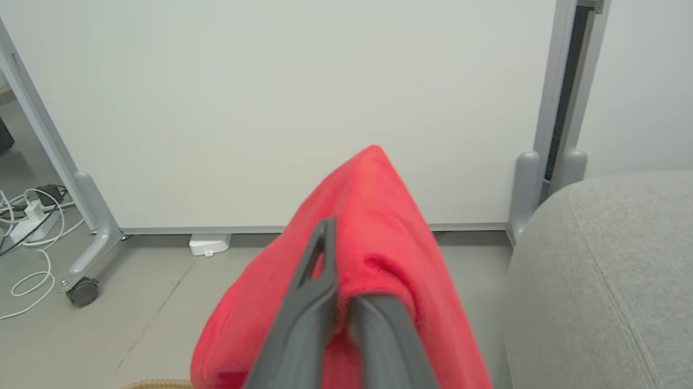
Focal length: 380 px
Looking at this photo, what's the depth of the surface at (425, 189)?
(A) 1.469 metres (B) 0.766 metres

B

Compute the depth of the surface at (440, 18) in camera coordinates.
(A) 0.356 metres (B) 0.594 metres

B

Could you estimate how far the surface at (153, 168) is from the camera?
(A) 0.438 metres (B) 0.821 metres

B

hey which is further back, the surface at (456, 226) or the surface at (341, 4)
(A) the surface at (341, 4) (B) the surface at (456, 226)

B

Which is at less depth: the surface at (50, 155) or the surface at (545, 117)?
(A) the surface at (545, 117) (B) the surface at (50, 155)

A

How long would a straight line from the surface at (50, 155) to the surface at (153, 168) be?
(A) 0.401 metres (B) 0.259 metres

A

